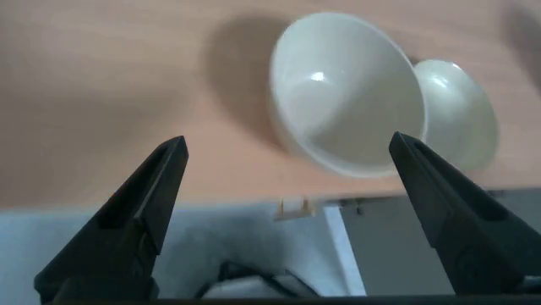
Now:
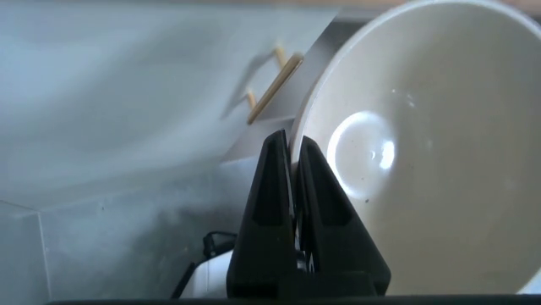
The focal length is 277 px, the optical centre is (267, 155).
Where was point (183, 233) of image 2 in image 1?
[206, 262]
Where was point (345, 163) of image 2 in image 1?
out of view
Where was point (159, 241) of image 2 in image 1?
[184, 265]
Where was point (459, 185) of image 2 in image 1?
out of view
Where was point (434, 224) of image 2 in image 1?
out of view
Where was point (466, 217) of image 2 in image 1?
out of view
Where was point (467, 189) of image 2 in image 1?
out of view
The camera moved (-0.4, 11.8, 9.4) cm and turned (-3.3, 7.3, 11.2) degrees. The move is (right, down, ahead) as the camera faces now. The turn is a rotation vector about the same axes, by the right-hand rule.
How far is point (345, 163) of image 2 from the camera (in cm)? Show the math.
In image 1: out of view, so can't triangulate
Depth ~ 17.3 cm
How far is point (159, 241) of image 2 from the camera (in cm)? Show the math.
In image 1: (184, 265)
Lens distortion: small
Without the rotation = (184, 265) rotated by (3.3, -7.3, -11.2) degrees = (169, 269)
Parallax in y = 269 - 241 = 28 px
Pixels from centre = 269 - 155 = 114 px
Depth = (focal length * move down - pixels from centre * move ahead) / parallax = (277 * 11.8 - 114 * 9.4) / 28 = (3268.6 - 1071.6) / 28 = 2197 / 28 = 78.5 cm
